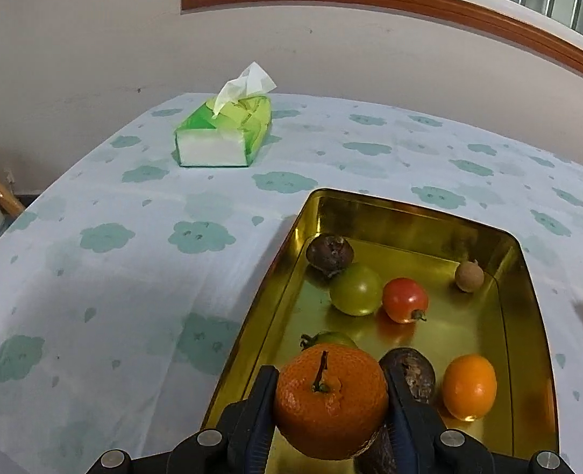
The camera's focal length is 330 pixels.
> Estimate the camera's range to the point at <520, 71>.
24.6 inches.
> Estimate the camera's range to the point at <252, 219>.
12.4 inches.
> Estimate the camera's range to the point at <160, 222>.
12.4 inches.
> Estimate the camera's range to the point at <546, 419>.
4.6 inches.
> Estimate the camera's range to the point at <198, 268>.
10.4 inches.
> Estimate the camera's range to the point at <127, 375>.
7.4 inches.
